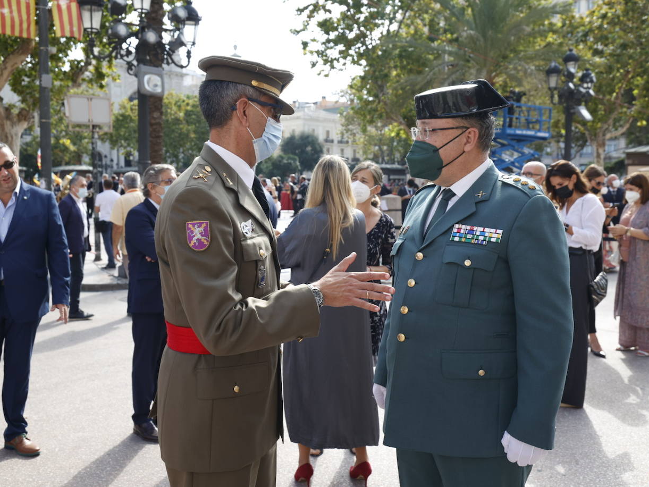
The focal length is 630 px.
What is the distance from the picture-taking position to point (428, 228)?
2451mm

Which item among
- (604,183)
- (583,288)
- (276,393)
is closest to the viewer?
(276,393)

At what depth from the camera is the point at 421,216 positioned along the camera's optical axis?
2550 mm

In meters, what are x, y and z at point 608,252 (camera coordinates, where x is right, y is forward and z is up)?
(6.31, 13.94, -0.19)

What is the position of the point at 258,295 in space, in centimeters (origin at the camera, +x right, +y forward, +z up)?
(-23, 217, -18)

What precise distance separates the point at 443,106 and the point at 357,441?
7.70 ft

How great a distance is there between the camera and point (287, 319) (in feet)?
6.64

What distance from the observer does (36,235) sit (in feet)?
14.2

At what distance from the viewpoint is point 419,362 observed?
2.30 metres

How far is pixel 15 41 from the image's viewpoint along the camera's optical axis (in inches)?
616

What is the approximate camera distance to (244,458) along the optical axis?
7.22 feet

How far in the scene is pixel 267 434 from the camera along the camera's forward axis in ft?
7.54

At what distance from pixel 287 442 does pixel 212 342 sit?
2916mm

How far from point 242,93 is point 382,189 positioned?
59.3 feet

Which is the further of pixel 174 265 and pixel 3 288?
pixel 3 288

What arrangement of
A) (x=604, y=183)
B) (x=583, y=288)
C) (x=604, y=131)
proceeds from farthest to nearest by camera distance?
1. (x=604, y=131)
2. (x=604, y=183)
3. (x=583, y=288)

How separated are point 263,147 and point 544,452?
4.81ft

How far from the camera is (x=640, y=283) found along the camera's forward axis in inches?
266

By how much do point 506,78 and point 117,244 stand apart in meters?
16.7

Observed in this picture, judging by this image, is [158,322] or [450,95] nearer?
[450,95]

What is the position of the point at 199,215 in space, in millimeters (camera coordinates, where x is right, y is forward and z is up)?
(-401, 2002, 91)

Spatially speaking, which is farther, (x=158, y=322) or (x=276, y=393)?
(x=158, y=322)

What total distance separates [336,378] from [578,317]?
7.99 ft
